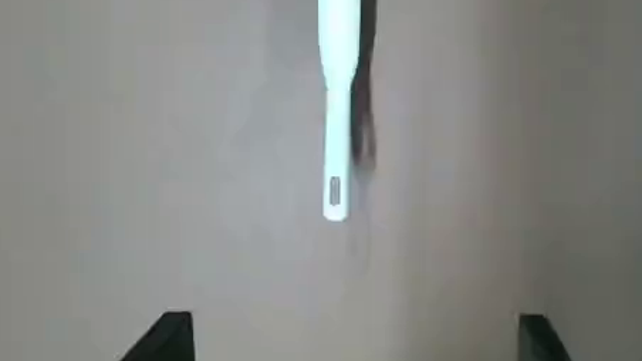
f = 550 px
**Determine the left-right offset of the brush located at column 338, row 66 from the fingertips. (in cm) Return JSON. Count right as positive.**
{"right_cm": -4.5}

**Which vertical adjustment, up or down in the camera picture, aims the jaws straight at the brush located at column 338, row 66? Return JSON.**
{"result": "up"}

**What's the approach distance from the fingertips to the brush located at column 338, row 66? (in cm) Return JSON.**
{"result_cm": 37.1}

